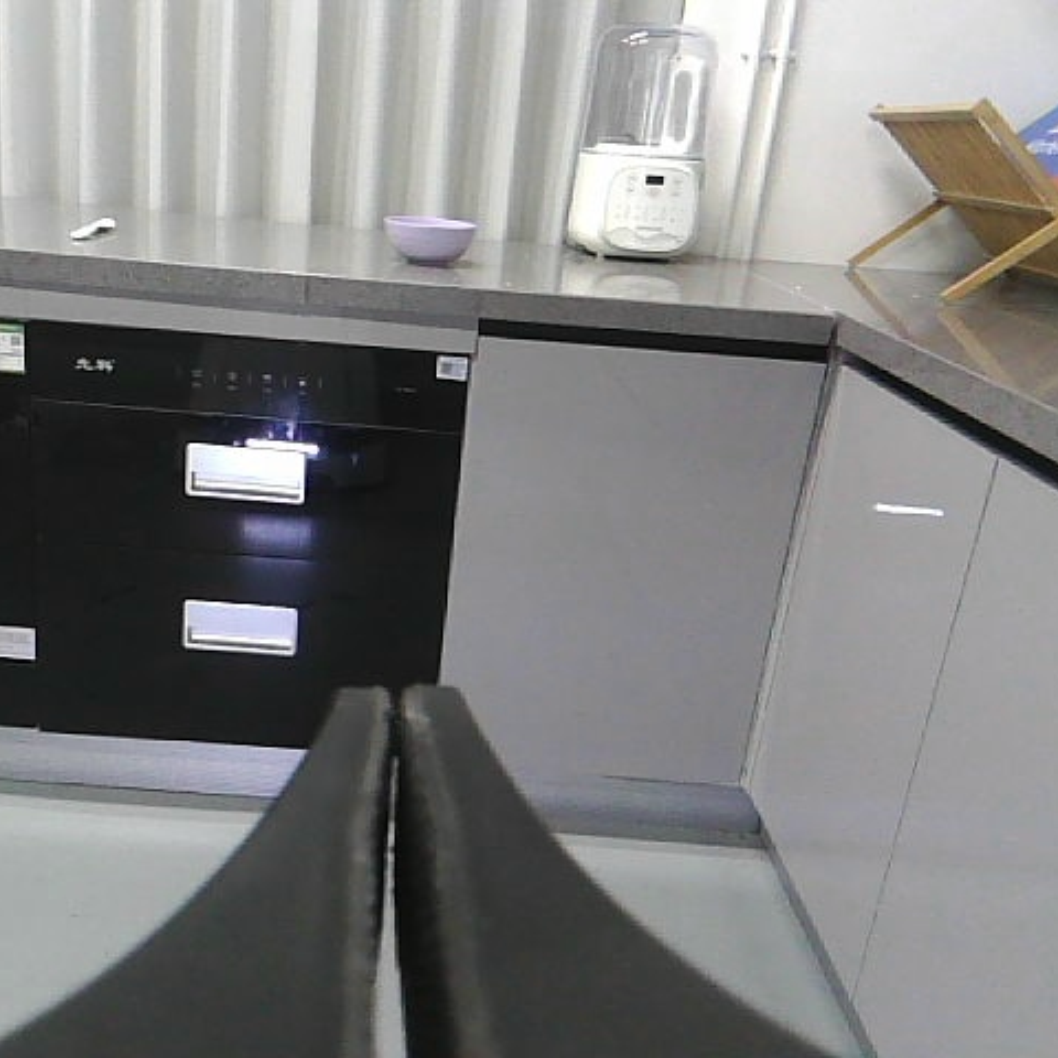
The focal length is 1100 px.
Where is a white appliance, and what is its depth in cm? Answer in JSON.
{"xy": [638, 175], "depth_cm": 176.1}
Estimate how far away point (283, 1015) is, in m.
0.062
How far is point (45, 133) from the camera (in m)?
2.013
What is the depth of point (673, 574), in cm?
154.2
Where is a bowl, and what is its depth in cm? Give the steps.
Pixel: (428, 241)
Endpoints: (391, 240), (470, 240)
Size in the image = 470 - 391 = 79 px
Real size: about 11.2 cm
Depth = focal length * real size / size in the image = 1100 * 11.2 / 79 = 155.9 cm
